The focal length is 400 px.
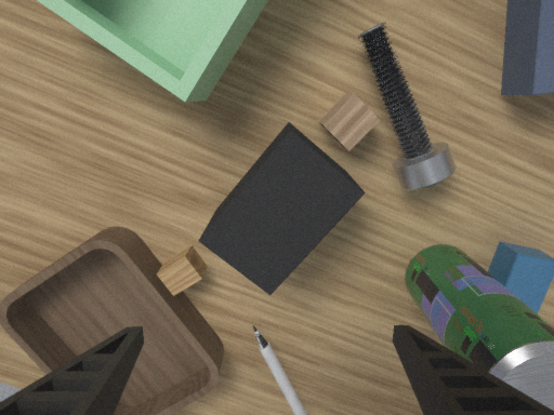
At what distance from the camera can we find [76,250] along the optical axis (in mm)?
281

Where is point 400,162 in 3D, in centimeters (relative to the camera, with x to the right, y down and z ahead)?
(8.5, -3.1, 27.4)

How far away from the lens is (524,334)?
0.626 feet

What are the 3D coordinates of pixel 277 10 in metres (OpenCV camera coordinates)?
(0.000, -0.132, 0.266)

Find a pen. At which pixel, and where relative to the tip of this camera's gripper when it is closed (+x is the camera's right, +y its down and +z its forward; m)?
(279, 374), offset (0.005, 0.101, 0.212)

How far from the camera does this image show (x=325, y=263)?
0.315m

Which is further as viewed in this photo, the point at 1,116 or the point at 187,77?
the point at 1,116

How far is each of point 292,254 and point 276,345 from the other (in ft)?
0.434

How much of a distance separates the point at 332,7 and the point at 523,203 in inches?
7.90

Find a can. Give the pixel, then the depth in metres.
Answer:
(483,320), 0.212 metres

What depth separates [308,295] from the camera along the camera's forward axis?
0.322 m

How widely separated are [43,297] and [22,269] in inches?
1.10

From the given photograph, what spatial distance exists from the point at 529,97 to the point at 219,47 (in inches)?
8.60

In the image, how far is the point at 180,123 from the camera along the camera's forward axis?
287 mm

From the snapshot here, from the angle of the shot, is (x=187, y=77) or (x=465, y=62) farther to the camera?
(x=465, y=62)

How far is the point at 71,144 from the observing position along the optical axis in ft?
0.956

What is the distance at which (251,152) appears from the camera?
29.2cm

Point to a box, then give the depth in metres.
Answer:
(280, 210), 0.230 metres

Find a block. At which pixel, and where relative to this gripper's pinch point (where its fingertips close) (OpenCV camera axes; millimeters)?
(348, 120), offset (48, -93, 131)

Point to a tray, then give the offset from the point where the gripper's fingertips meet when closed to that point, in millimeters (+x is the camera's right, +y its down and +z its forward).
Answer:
[109,307], offset (-133, 43, 204)

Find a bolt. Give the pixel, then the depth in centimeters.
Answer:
[406,119], 25.8 centimeters

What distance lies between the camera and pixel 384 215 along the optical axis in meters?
0.304

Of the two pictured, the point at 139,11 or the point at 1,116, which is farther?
the point at 1,116
